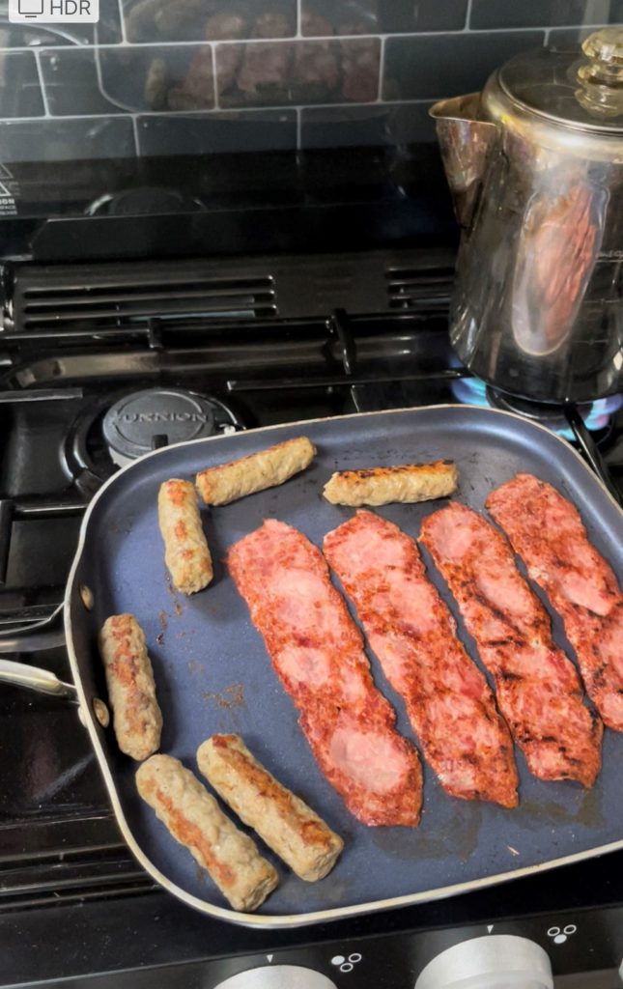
Lengthwise, the round burner cap at pixel (155, 421) comes in at around 3 in.
The breadth of the browned sausage link at pixel (206, 831) is about 1 in.
Based on the photo, the length of the vent grille at pixel (133, 296) is estimated at 7 in.
